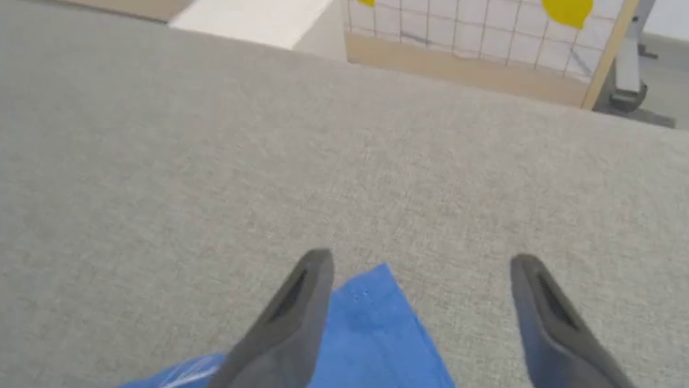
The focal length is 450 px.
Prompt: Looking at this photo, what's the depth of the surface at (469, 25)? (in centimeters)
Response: 76 cm

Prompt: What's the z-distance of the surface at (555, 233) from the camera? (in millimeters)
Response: 210 mm

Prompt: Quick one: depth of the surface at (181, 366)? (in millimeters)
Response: 179 mm

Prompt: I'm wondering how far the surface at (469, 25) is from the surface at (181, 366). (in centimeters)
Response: 73 cm

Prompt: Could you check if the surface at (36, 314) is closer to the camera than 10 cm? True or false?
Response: False

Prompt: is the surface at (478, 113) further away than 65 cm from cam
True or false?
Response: False

